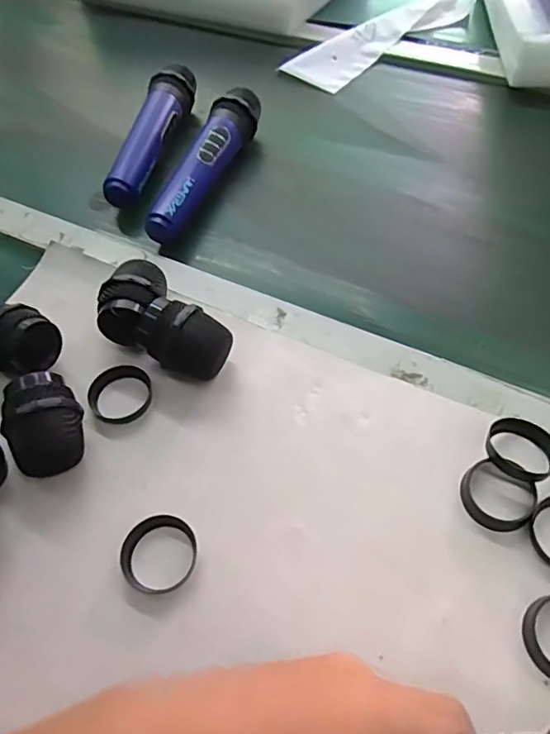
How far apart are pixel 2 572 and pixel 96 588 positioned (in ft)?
0.205

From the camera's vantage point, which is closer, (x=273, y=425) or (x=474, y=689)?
(x=474, y=689)

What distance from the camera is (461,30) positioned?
2.374 ft

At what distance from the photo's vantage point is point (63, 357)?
1.352ft

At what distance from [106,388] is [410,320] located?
35.4 cm

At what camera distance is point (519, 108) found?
610 millimetres

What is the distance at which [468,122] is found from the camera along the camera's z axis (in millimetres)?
610

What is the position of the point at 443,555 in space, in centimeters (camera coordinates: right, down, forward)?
(9.7, 10.9, 32.1)

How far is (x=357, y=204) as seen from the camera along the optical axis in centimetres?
58.3

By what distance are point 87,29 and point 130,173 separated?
0.501 meters

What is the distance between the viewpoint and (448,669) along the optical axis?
0.293 metres

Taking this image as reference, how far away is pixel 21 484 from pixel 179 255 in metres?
0.250

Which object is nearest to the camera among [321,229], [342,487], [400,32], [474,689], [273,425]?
[474,689]

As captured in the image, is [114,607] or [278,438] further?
[278,438]

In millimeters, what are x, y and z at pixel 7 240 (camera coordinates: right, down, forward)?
(-244, -116, 508)

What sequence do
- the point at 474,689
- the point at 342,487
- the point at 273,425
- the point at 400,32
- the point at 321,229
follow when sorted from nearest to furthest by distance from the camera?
the point at 474,689
the point at 342,487
the point at 273,425
the point at 321,229
the point at 400,32

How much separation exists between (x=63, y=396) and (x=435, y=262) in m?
0.423

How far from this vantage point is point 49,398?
0.345 m

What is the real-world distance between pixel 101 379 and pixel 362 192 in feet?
1.129

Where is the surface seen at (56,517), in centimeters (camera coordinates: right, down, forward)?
(-13.9, 9.5, 35.4)

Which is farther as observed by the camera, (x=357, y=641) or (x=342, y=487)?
(x=342, y=487)

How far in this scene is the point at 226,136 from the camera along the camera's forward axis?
535mm

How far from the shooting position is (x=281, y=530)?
332 mm
